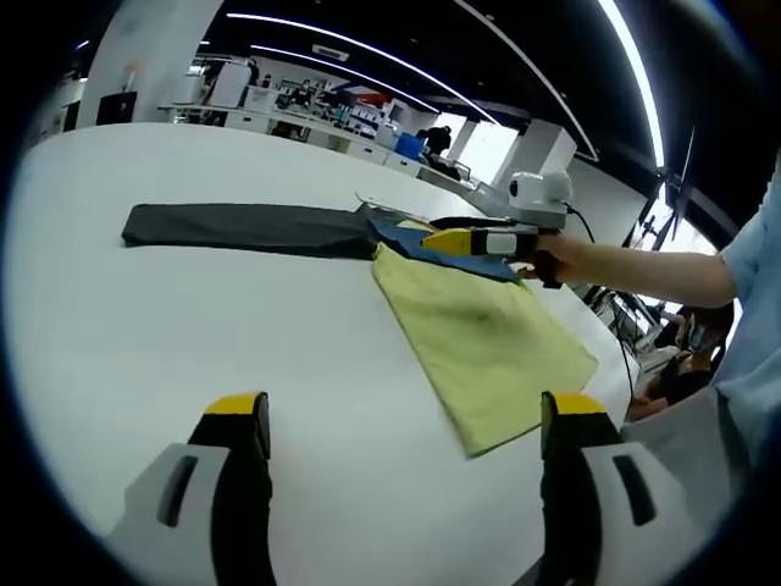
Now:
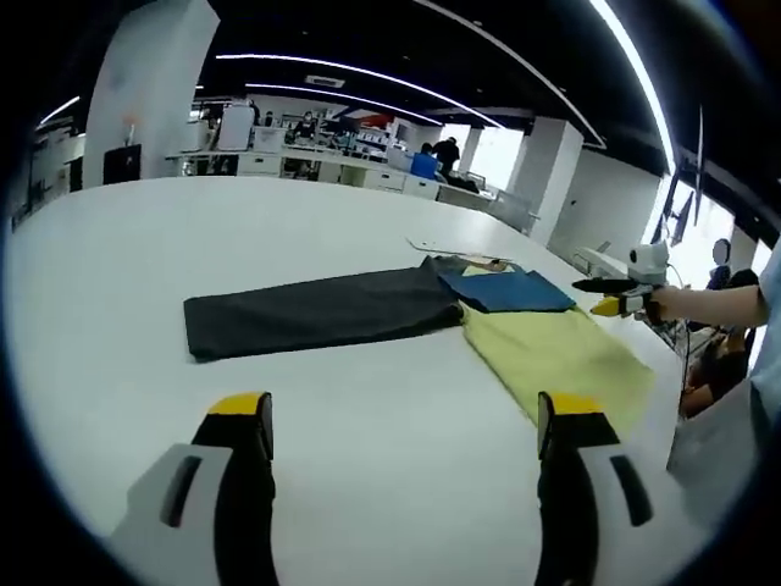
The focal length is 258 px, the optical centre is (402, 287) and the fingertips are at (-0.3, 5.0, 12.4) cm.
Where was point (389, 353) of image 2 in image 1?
[298, 270]
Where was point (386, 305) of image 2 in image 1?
[305, 230]
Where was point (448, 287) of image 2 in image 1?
[374, 229]
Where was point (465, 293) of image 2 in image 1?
[388, 236]
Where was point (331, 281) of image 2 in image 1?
[265, 206]
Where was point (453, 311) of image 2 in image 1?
[366, 245]
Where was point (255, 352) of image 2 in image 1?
[177, 243]
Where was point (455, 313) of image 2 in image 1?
[368, 247]
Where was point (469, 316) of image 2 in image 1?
[380, 252]
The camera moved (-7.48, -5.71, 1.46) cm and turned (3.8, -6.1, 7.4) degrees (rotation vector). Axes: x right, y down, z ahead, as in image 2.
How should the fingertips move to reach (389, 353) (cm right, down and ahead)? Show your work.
Same point in image 1: (298, 270)
Lens distortion: too large to triangulate
Depth by eye: about 23.6 cm
Right of the camera: about -1.2 cm
Down from the camera: about 6.2 cm
Offset = (right, down, depth) - fingertips = (-1.2, 6.2, 23.6) - (-0.3, 5.0, 12.4) = (-0.9, 1.2, 11.2) cm
Would the fingertips close on that exact spot? no
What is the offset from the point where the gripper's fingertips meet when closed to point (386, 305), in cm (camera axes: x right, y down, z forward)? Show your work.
Same point in image 1: (305, 230)
Lens distortion: too large to triangulate
Depth by eye: about 29.9 cm
Right of the camera = (x - centre x) * depth / focal length = (386 - 402) * 29.9 / 258 = -1.9 cm
Down from the camera = (y - centre y) * depth / focal length = (305 - 287) * 29.9 / 258 = 2.1 cm
Offset = (right, down, depth) - fingertips = (-1.9, 2.1, 29.9) - (-0.3, 5.0, 12.4) = (-1.6, -2.9, 17.5) cm
Would the fingertips close on that exact spot? no
